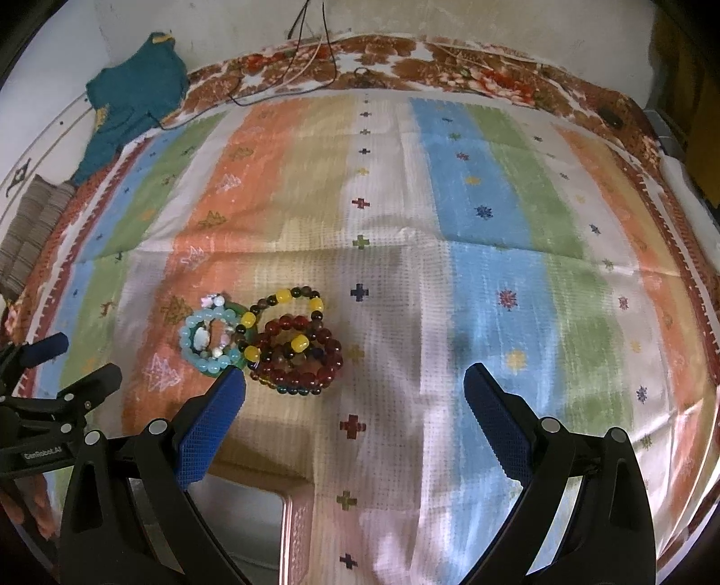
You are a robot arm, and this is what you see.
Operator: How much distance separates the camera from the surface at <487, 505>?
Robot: About 0.151 m
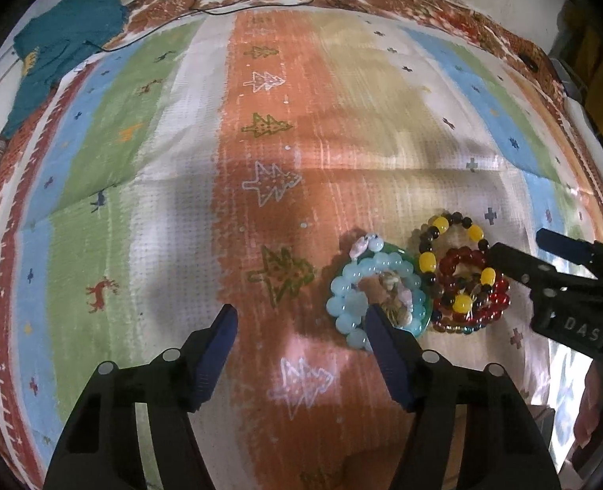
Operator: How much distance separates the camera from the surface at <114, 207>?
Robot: About 0.148 m
